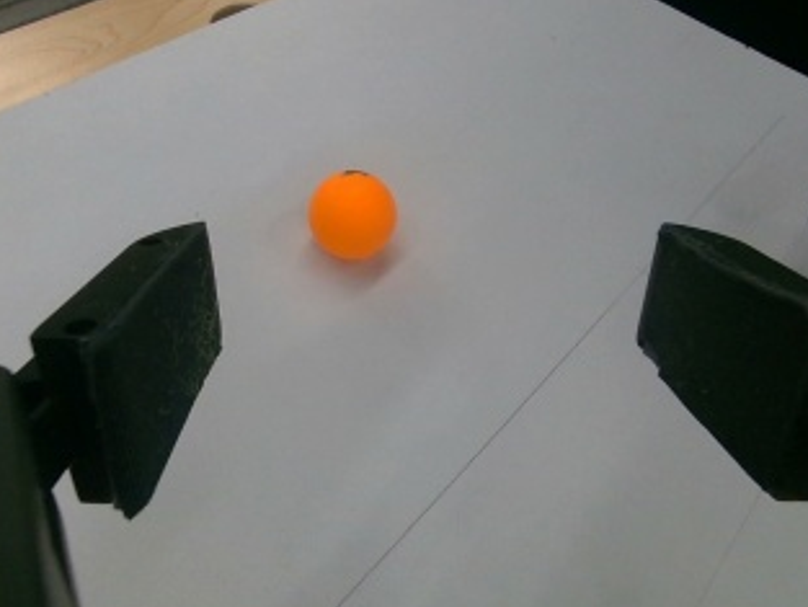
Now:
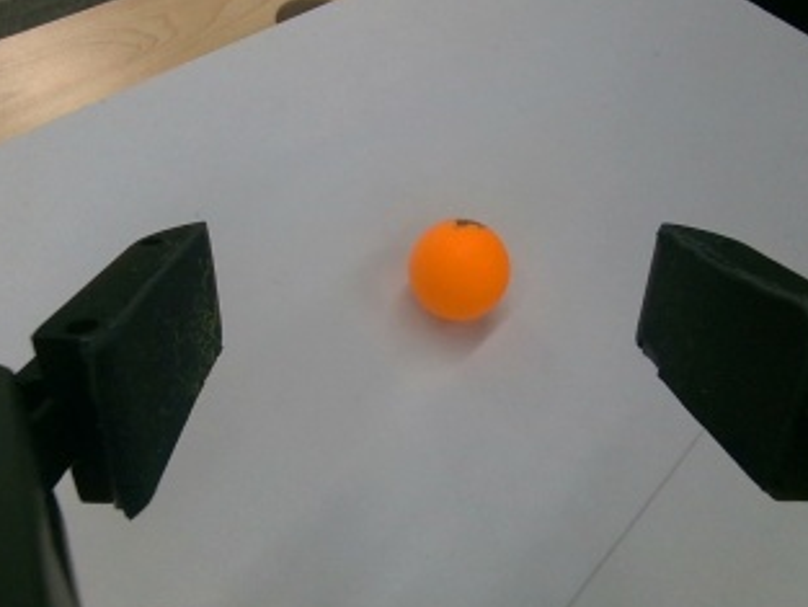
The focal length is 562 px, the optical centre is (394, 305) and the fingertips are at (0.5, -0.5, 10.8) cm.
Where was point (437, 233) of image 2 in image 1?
[332, 183]
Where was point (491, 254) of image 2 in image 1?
[379, 199]
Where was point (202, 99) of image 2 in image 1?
[137, 88]
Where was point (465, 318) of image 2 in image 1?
[361, 257]
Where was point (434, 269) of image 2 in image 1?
[331, 215]
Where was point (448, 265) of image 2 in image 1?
[343, 210]
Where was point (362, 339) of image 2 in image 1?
[273, 281]
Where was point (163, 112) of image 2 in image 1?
[101, 100]
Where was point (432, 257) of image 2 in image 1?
[328, 204]
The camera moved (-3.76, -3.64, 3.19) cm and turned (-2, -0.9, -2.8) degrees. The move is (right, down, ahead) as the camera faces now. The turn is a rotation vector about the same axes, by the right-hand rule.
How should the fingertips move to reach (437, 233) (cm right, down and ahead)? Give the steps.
Same point in image 1: (332, 183)
Lens distortion: small
Corrected for the turn = (332, 183) rotated by (2, 0.9, 2.8) degrees = (347, 160)
Shift in x = 347 - 437 = -90 px
Pixels from centre = 347 - 394 = -47 px
Depth = (focal length · move right - pixels from centre · move ahead) / shift = (562 · (-3.76) - (-47) · 3.19) / (-90) = (-2113.12 - (-149.93)) / (-90) = -1963.19 / (-90) = 21.8 cm
Right of the camera = (x - centre x) · depth / focal length = (437 - 394) · 21.8 / 562 = 1.7 cm
Down from the camera = (y - centre y) · depth / focal length = (233 - 305) · 21.8 / 562 = -2.8 cm
From the fingertips = (right, down, depth) - fingertips = (1.7, -2.8, 21.8) - (0.5, -0.5, 10.8) = (1.2, -2.3, 11.0) cm
Is that point where the fingertips would close? no
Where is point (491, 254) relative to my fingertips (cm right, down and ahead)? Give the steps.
Same point in image 1: (379, 199)
Lens distortion: small
Corrected for the turn = (379, 199) rotated by (2, 0.9, 2.8) degrees = (393, 178)
Shift in x = 393 - 491 = -98 px
Pixels from centre = 393 - 394 = -1 px
Depth = (focal length · move right - pixels from centre · move ahead) / shift = (562 · (-3.76) - (-1) · 3.19) / (-98) = (-2113.12 - (-3.19)) / (-98) = -2109.93 / (-98) = 21.5 cm
Right of the camera = (x - centre x) · depth / focal length = (491 - 394) · 21.5 / 562 = 3.7 cm
Down from the camera = (y - centre y) · depth / focal length = (254 - 305) · 21.5 / 562 = -2.0 cm
From the fingertips = (right, down, depth) - fingertips = (3.7, -2.0, 21.5) - (0.5, -0.5, 10.8) = (3.2, -1.5, 10.7) cm
Is that point where the fingertips would close? no
